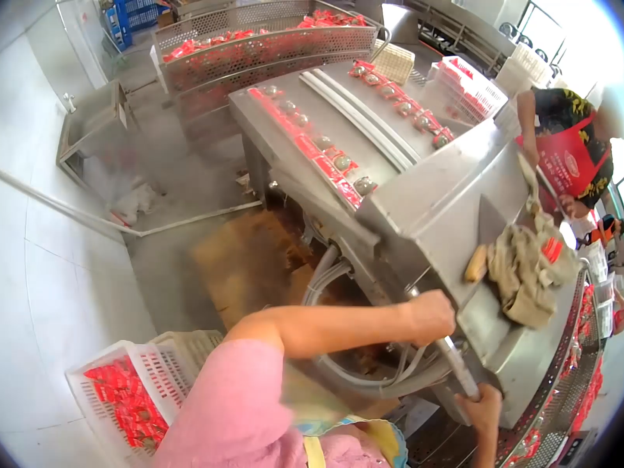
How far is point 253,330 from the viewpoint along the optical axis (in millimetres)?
263

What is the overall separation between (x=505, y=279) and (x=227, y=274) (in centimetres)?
120.0

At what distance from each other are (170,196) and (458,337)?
5.285 feet

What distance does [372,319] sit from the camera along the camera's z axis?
286 millimetres

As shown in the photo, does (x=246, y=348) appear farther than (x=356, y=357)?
No

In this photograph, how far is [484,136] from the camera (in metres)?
0.568

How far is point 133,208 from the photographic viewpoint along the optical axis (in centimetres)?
121.9

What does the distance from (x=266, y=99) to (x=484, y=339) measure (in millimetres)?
891

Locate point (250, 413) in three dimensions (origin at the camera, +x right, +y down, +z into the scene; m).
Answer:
(-0.048, 0.147, 0.151)

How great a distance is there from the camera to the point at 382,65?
2.086 m

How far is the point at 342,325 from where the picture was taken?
275 mm

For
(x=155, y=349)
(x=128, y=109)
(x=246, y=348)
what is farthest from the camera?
(x=128, y=109)

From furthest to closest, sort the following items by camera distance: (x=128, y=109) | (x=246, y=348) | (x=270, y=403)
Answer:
(x=128, y=109)
(x=246, y=348)
(x=270, y=403)

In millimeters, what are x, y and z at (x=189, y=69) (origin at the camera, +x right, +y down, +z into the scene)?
(-462, -632, 672)

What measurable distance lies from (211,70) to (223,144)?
2.145ft

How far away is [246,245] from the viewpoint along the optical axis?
1.295m

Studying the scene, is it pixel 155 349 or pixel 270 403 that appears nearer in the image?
pixel 270 403

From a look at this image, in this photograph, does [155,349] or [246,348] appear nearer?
[246,348]

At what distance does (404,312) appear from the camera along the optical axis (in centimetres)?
29.6

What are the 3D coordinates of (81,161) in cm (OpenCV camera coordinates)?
(-126.1, -39.0, 80.7)

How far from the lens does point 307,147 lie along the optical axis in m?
0.636

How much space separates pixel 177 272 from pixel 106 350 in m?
0.672

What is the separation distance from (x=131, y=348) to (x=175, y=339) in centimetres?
25.4
